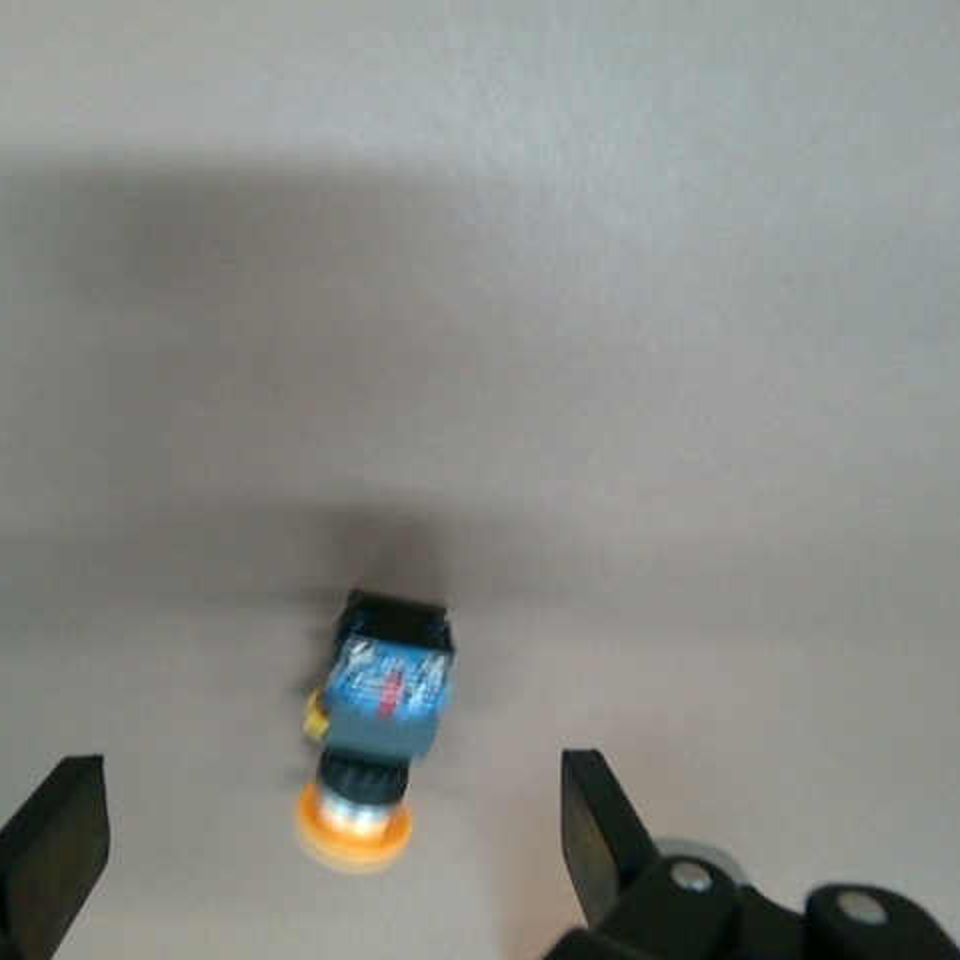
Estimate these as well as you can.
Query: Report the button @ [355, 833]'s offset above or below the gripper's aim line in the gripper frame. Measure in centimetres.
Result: Down 5.7cm
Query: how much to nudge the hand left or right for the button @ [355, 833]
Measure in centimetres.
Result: Right 0.2cm
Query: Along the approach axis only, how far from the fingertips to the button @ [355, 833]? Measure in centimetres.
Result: 6.8cm
